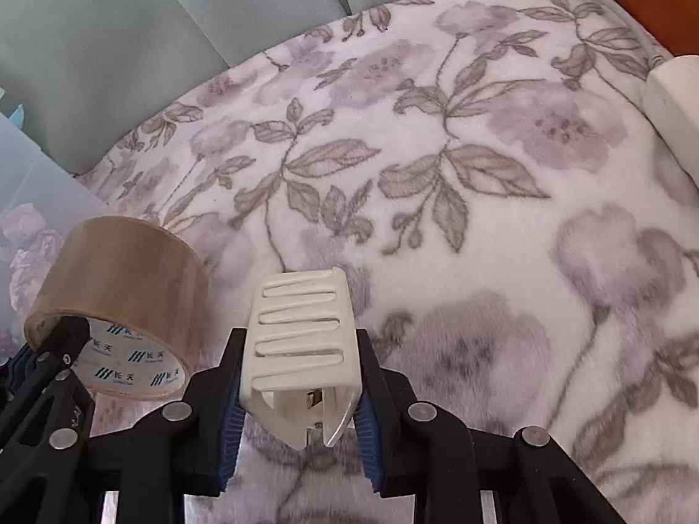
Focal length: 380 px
If the photo is cropped starting at the upper edge, would the cream plastic clip be removed before the brown tape roll?
no
Which way, right or left in the image, would the cream plastic clip be shoved if the brown tape roll were pushed straight into it?
right
If the robot grabbed the cream plastic clip when it meant to grab the brown tape roll, did it err to the right or left?
right
In top-left-origin pixel coordinates, is the y of the cream plastic clip minus the y of the brown tape roll positive or negative?
positive
A robot ignoring depth compares the image sizes of the cream plastic clip and the brown tape roll. Would it overestimate or underestimate the true size of the brown tape roll relative to the cream plastic clip?
underestimate
